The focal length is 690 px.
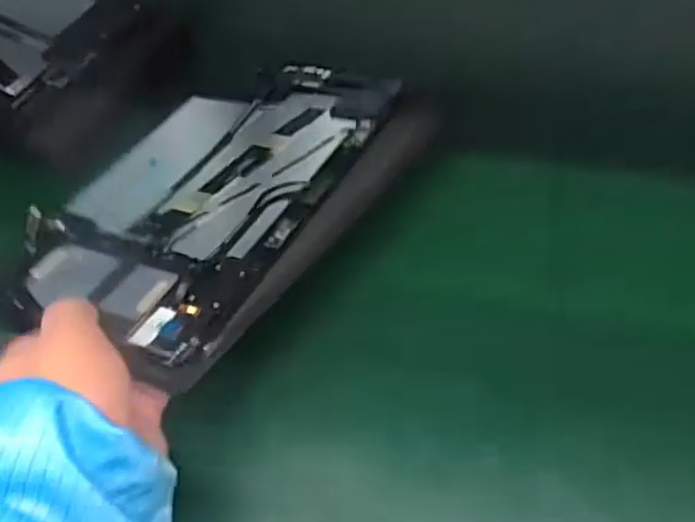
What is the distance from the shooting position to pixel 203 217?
14.74 inches

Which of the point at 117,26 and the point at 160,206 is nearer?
the point at 160,206

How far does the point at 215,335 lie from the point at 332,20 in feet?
1.78

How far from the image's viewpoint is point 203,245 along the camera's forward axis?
1.164 feet

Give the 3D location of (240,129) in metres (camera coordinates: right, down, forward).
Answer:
(-0.067, -0.082, 0.427)

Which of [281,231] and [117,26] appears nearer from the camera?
[281,231]

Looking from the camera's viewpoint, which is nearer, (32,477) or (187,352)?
(32,477)

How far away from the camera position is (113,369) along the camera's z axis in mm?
293

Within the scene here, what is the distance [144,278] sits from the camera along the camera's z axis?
1.130 feet

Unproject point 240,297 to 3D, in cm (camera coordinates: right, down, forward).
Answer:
(-5.0, 1.7, 32.5)

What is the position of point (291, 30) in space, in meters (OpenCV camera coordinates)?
(-0.062, -0.252, 0.753)

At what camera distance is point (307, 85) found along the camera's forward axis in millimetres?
457

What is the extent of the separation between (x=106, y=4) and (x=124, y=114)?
0.397ft

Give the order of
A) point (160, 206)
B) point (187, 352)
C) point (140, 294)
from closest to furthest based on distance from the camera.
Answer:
point (187, 352) < point (140, 294) < point (160, 206)

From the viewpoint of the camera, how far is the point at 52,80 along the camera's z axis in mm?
483

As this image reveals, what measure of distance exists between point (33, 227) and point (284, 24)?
0.45 meters

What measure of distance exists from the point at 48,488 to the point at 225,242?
153mm

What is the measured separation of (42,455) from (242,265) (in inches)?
5.23

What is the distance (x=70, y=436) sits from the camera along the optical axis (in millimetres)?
244

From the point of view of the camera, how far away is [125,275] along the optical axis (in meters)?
0.35

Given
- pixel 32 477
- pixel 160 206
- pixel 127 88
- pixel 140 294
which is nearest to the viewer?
pixel 32 477

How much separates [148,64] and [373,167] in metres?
0.20

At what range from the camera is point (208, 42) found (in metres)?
0.75
